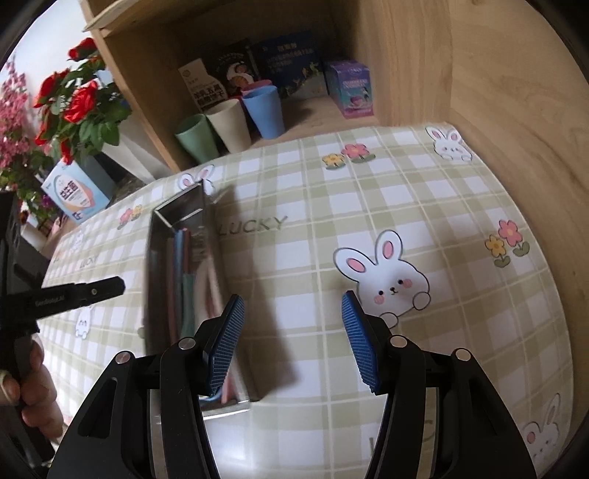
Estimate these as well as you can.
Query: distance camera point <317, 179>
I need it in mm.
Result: 298
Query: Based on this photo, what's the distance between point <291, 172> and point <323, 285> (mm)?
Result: 183
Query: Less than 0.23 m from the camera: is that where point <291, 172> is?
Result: No.
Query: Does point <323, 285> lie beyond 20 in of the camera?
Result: No.
